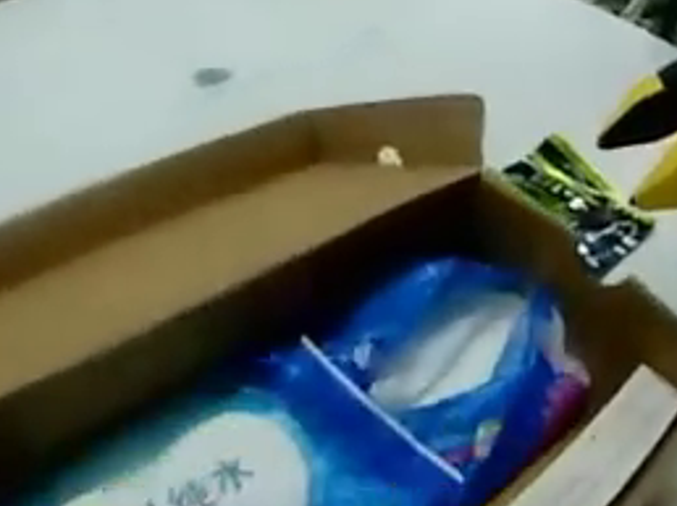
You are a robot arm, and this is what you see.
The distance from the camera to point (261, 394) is 0.219 m.
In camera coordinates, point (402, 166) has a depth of 0.320 m.
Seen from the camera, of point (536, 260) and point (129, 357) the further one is point (536, 260).
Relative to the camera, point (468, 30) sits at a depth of 0.655 m.
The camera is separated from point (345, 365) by 0.227 m.
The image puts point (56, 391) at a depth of 0.172 m.
